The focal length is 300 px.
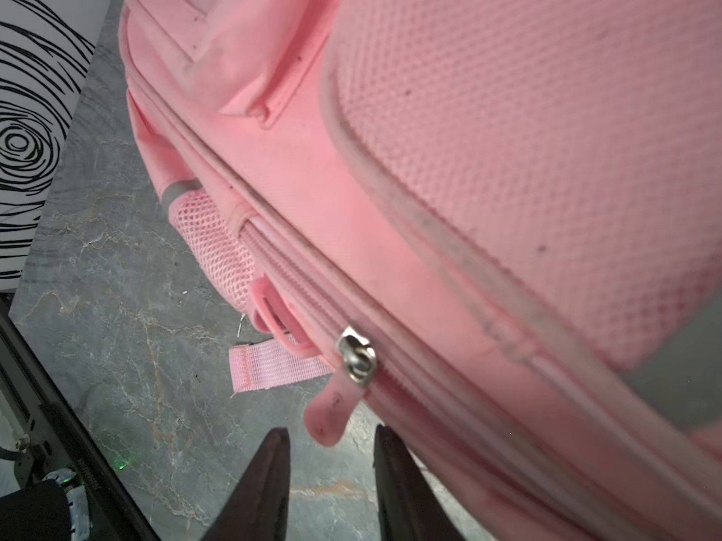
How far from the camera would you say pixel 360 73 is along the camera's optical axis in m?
0.067

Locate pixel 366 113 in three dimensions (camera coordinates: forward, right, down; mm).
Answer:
(68, 1, -33)

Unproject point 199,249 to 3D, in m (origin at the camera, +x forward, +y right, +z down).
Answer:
(0.149, -0.084, -0.010)

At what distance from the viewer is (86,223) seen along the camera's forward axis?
0.277 metres

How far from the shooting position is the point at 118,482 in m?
0.219

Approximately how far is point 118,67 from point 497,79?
0.390m

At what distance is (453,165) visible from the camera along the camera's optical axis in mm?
66

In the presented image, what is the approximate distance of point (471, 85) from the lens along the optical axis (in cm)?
6.4

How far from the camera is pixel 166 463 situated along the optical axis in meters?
0.203

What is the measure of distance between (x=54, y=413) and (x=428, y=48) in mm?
396

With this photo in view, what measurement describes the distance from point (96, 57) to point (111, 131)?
10.5 centimetres

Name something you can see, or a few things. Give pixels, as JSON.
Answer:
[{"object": "metal slider", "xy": [358, 359]}]

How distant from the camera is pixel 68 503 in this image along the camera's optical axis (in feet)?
0.679

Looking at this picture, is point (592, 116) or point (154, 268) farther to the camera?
point (154, 268)

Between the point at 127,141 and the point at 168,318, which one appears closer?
the point at 168,318

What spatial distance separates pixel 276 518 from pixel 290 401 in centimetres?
10.4

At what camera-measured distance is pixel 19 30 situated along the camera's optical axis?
0.968 ft
